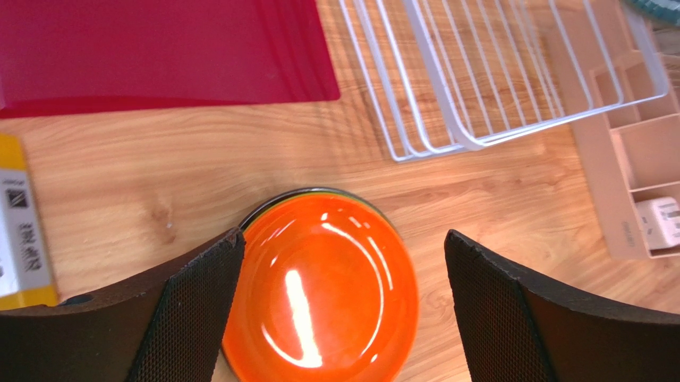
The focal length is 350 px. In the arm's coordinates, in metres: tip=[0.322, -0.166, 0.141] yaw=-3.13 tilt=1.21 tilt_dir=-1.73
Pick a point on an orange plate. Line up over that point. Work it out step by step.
Orange plate: at (322, 325)
Spot straight below the gripper: (279, 262)
Error right in the image ≈ 0.036 m
Error up in the image ≈ -0.043 m
Image right, in the arm's axes = (cos(yaw), sin(yaw)) = (cos(-3.13), sin(-3.13)) = (-1.000, -0.012)
Image up, in the arm's axes = (-sin(yaw), cos(yaw)) = (0.012, -1.000)
Move = error right · image right + error up · image up = 0.036 · (-1.000, -0.012) + (-0.043) · (0.012, -1.000) = (-0.037, 0.043) m
Goal = tip + move = (0.322, -0.166) + (-0.037, 0.043) = (0.285, -0.123) m
Distance to move = √((-0.037)² + 0.043²) = 0.057 m
Lined up before the move (within 0.02 m)? 0.057 ≥ 0.02, so no
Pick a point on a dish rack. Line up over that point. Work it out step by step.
Dish rack: at (478, 65)
Spot straight below the gripper: (279, 262)
Error right in the image ≈ 0.228 m
Error up in the image ≈ 0.244 m
Image right, in the arm's axes = (cos(yaw), sin(yaw)) = (cos(-3.13), sin(-3.13)) = (-1.000, -0.012)
Image up, in the arm's axes = (-sin(yaw), cos(yaw)) = (0.012, -1.000)
Move = error right · image right + error up · image up = 0.228 · (-1.000, -0.012) + 0.244 · (0.012, -1.000) = (-0.225, -0.247) m
Goal = tip + move = (0.322, -0.166) + (-0.225, -0.247) = (0.097, -0.413) m
Distance to move = √((-0.225)² + (-0.247)²) = 0.334 m
Lined up before the move (within 0.02 m)? 0.334 ≥ 0.02, so no
